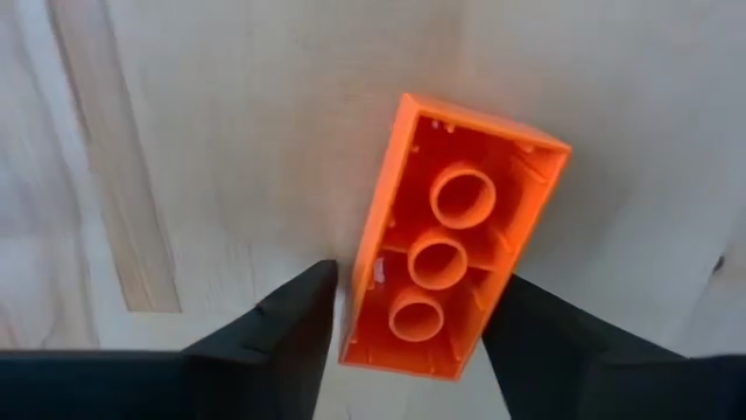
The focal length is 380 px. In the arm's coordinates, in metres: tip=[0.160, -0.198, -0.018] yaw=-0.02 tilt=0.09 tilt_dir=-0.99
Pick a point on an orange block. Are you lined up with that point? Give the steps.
Orange block: pixel (449, 238)
Going straight down, the gripper lands at: (410, 279)
Offset right in the image ≈ 0.004 m
Offset up in the image ≈ 0.026 m
Image right, in the arm's axes = (cos(yaw), sin(yaw)) = (cos(-0.02), sin(-0.02)) = (1.000, -0.020)
Image up, in the arm's axes = (-sin(yaw), cos(yaw)) = (0.020, 1.000)
Move = offset right · image right + offset up · image up = 0.004 · (1.000, -0.020) + 0.026 · (0.020, 1.000) = (0.005, 0.026) m
Target = tip + move = (0.160, -0.198) + (0.005, 0.026) = (0.165, -0.172) m
Distance to move = √(0.005² + 0.026²) = 0.026 m
Lined up (within 0.02 m)? 0.026 ≥ 0.02, so no
